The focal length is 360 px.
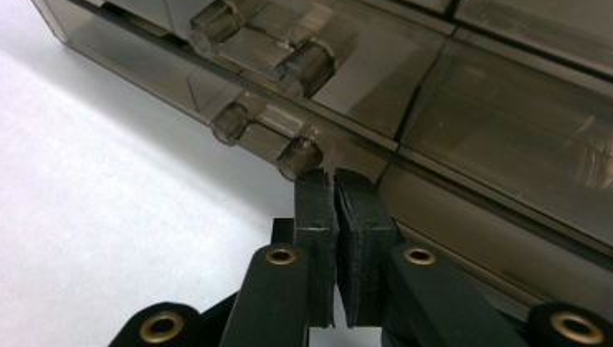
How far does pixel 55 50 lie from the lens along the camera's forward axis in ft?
0.507

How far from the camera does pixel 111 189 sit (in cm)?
12.0

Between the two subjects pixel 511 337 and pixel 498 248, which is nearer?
pixel 511 337

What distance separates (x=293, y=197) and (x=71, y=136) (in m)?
0.086

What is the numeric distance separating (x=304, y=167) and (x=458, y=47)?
0.150 ft

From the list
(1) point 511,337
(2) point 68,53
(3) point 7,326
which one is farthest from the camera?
(2) point 68,53

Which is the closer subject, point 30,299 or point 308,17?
point 308,17

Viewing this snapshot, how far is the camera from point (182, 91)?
122 mm

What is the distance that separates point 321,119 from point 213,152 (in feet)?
0.192

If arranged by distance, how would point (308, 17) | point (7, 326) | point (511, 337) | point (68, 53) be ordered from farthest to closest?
point (68, 53)
point (7, 326)
point (308, 17)
point (511, 337)

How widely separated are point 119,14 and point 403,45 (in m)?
0.089

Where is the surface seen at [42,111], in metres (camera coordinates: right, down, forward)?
(-0.103, -0.024, 0.137)

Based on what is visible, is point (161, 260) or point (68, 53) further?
point (68, 53)

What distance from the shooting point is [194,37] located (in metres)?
0.082

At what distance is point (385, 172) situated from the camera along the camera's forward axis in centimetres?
8.5

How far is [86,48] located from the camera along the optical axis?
144 mm

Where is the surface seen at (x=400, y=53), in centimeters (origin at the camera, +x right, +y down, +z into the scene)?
(1.8, -2.3, 7.0)

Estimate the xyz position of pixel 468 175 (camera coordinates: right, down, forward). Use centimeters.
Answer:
(3.7, 0.1, 8.3)

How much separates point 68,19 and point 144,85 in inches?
1.29

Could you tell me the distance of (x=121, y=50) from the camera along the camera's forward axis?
117 millimetres

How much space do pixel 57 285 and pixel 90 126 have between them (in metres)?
0.060

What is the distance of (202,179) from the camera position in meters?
0.123

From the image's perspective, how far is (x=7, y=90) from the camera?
0.142 m
